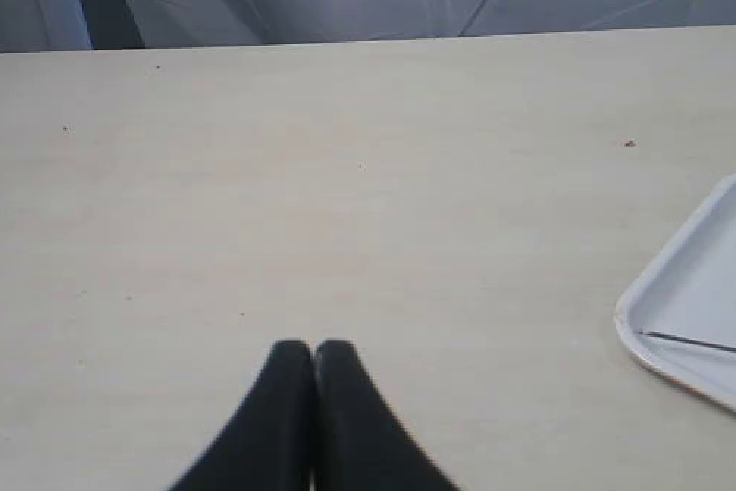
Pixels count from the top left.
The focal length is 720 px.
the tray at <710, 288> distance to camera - 37 centimeters.
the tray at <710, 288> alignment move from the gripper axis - Right 20 centimeters, then down 10 centimeters.
